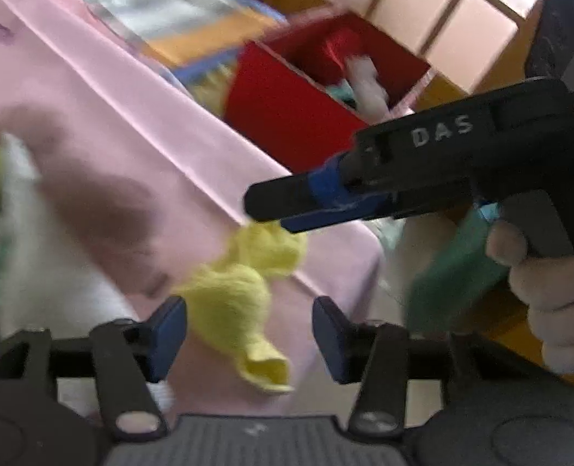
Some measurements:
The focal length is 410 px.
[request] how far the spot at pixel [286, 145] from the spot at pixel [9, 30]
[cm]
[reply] 35.1
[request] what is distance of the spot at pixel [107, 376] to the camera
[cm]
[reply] 7.3
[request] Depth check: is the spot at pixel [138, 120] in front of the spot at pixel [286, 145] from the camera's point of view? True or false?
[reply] True
